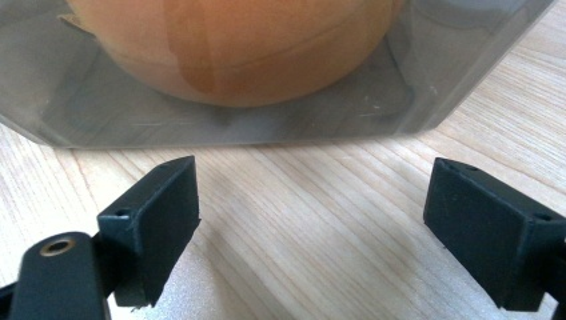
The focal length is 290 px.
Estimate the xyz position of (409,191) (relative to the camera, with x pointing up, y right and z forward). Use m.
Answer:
(-0.013, 0.051, 0.117)

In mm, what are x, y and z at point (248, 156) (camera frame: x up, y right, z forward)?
(1, -15, 127)

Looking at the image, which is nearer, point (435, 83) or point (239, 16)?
point (239, 16)

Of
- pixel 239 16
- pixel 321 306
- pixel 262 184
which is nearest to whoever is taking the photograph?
pixel 239 16

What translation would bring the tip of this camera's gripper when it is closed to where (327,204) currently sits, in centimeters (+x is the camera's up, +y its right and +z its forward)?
(-1.1, 0.9, 0.2)

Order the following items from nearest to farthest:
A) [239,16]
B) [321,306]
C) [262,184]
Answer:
1. [239,16]
2. [321,306]
3. [262,184]

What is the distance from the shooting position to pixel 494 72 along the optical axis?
153 millimetres

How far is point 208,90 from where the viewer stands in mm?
93

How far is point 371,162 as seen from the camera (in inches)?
4.91

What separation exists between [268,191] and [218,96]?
4.3 centimetres

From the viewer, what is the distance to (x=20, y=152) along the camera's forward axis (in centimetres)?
13.1

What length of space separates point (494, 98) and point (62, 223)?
0.663 ft

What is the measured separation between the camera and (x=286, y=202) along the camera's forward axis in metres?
0.116

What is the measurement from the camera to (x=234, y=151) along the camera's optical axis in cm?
12.9

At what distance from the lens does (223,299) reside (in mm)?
97

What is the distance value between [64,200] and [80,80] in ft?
0.215

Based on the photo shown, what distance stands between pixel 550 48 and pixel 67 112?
23.9cm

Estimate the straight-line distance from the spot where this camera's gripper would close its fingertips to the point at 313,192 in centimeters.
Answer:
0.9

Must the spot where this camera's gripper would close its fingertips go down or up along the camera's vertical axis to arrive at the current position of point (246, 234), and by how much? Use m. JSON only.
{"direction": "down", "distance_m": 0.021}

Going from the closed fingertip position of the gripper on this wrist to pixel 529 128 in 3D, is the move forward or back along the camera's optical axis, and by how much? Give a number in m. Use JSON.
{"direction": "forward", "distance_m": 0.020}

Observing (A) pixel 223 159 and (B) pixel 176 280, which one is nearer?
(B) pixel 176 280

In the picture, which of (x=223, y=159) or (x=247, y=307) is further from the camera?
(x=223, y=159)

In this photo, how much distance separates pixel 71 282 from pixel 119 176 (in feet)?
0.273

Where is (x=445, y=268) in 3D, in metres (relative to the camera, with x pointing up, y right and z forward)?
(-0.038, 0.057, 0.101)

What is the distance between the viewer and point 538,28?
172 millimetres

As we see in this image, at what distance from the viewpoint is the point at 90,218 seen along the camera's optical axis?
0.373 ft

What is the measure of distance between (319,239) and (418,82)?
0.214 feet
